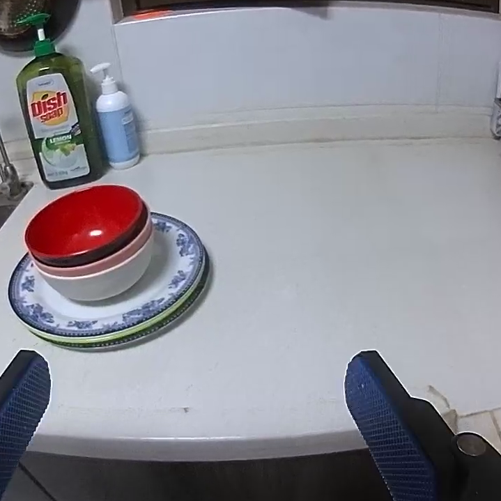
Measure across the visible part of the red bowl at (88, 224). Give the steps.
Actual size ≈ 12.3 cm
Edge pixels: (31, 253), (141, 198)
Size in pixels = √((141 - 31)² + (253 - 198)²) = 123 px
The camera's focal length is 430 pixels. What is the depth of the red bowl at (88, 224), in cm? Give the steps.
Distance from the camera = focal length · actual size / size in pixels = 430 · 12.3 / 123 = 43.0 cm
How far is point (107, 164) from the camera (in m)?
0.756
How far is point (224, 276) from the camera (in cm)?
46.1
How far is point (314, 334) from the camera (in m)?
0.374
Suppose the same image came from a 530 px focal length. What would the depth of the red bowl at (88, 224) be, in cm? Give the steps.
Distance from the camera = focal length · actual size / size in pixels = 530 · 12.3 / 123 = 53.0 cm
